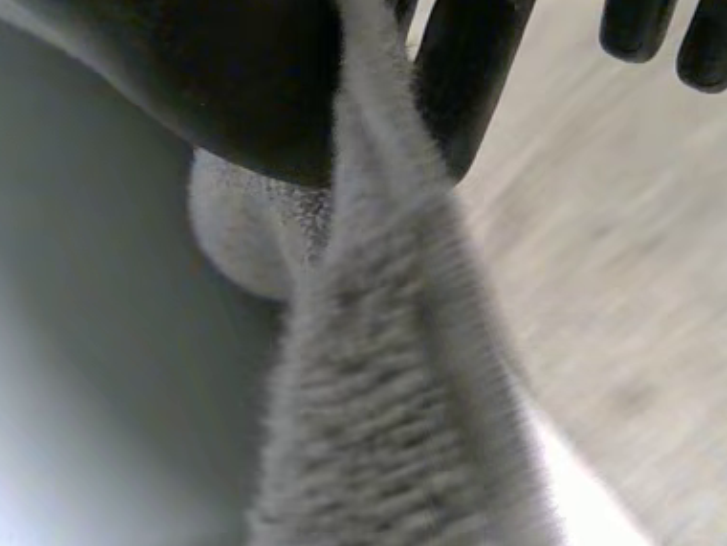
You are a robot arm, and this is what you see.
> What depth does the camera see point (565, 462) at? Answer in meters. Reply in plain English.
Relative to the camera, point (565, 462) sits at a depth of 0.588 meters.
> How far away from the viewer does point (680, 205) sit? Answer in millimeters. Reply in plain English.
The camera is separated from point (680, 205) by 572 millimeters.
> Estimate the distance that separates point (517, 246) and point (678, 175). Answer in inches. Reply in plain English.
Between point (517, 246) and point (678, 175), the distance is 5.7 inches.
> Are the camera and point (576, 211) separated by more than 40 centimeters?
yes
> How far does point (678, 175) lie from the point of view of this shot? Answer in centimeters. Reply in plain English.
The z-distance from the camera to point (678, 175) is 57.4 centimeters.
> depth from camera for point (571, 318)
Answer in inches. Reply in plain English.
Measured from the camera, point (571, 318) is 24.2 inches away.
